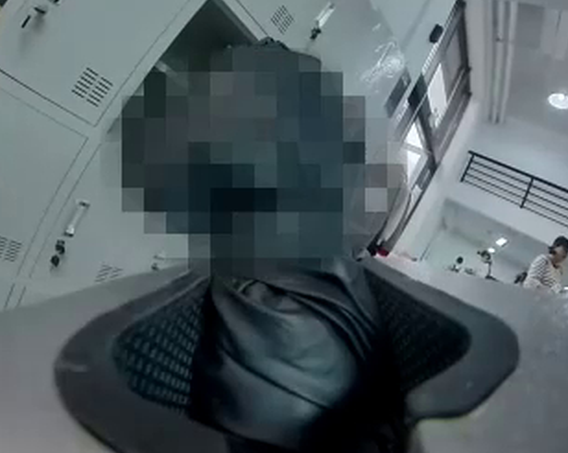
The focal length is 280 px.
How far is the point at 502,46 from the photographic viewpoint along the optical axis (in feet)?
11.221

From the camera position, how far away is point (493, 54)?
3.716 m

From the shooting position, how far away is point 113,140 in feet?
1.845

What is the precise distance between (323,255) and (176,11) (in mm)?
640

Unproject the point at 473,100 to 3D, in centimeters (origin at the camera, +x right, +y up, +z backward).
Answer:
(435.4, 255.4, -512.5)

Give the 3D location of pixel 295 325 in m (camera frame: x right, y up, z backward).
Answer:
(0.004, -0.032, -0.093)

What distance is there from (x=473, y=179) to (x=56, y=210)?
711.5cm

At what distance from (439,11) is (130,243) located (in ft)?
10.466

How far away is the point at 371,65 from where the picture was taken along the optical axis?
1.021 m

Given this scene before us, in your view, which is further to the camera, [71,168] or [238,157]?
[71,168]

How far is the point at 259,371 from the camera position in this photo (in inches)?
3.53

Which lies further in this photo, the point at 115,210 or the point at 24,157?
the point at 115,210

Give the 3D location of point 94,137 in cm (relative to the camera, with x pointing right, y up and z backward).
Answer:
(-42.3, 17.1, -52.8)

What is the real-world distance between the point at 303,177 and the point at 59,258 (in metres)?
0.799

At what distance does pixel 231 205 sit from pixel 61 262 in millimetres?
792

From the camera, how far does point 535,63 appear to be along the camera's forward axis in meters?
3.264

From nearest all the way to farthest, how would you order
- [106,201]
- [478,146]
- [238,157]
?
[238,157]
[106,201]
[478,146]

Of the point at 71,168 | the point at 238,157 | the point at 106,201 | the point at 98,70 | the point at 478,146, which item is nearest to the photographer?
the point at 238,157

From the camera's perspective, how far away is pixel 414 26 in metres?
1.813

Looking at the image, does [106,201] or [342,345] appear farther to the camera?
[106,201]

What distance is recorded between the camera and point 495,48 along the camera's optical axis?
141.07 inches

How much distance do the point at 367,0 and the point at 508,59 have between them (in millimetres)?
5080

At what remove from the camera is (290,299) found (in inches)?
3.83
